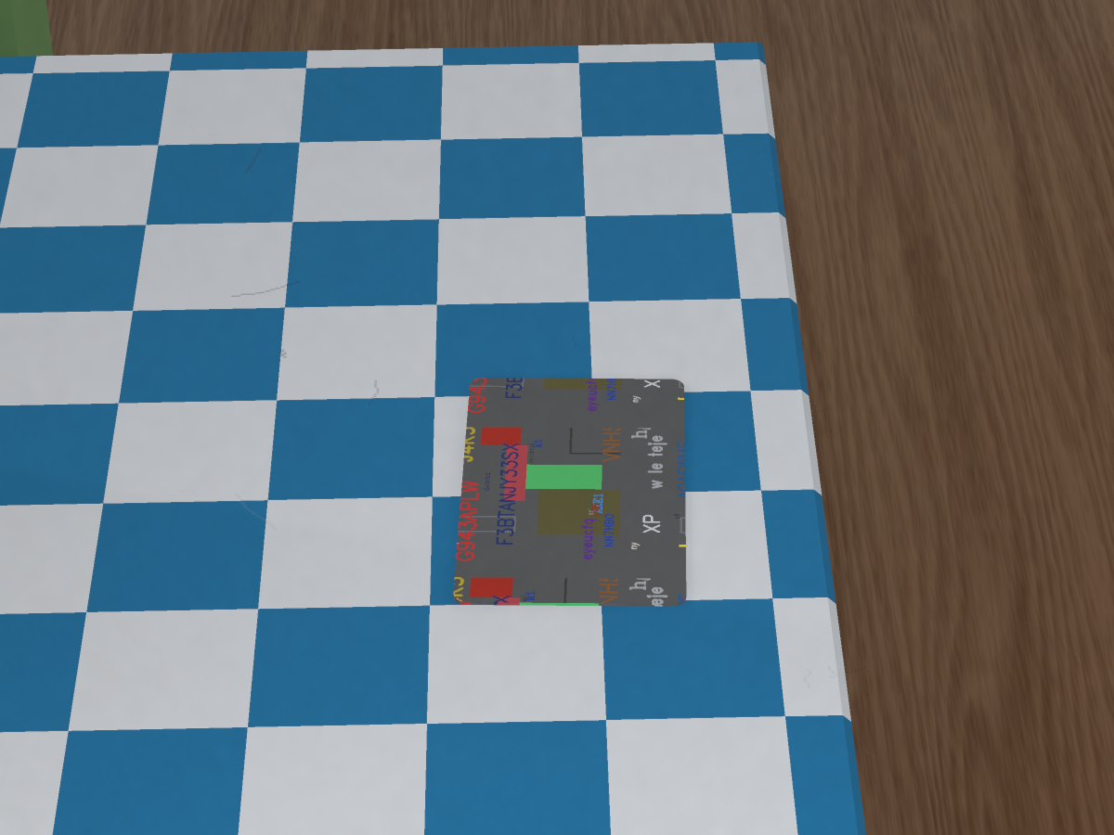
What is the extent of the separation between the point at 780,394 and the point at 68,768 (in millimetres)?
209

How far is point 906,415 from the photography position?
230.9cm

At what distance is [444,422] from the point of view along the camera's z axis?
785 millimetres

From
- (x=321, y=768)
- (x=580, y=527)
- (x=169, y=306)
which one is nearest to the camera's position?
(x=321, y=768)

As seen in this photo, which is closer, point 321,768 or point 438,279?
point 321,768

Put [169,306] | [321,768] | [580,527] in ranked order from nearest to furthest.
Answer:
1. [321,768]
2. [580,527]
3. [169,306]

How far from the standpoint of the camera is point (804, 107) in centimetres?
264.3

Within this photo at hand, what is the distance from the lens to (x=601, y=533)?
749 mm

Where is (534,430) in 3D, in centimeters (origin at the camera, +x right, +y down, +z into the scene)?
(-0.6, 0.3, 78.0)

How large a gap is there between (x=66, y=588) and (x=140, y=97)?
0.215 metres

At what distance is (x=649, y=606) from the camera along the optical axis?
72.9cm

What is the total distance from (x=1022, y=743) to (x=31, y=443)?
1342 mm

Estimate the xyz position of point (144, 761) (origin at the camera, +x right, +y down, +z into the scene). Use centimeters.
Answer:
(-9.0, 7.5, 69.1)

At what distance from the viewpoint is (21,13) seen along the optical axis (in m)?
2.110

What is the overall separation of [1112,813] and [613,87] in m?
1.178

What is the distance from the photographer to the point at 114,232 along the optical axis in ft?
2.798

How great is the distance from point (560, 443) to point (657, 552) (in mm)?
48

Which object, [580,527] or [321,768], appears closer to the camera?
[321,768]

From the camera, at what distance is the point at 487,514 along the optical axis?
75.5 cm

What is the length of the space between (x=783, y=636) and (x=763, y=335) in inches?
4.57

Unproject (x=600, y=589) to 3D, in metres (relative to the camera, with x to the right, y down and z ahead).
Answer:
(0.010, 0.040, 0.733)

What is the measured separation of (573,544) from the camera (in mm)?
746
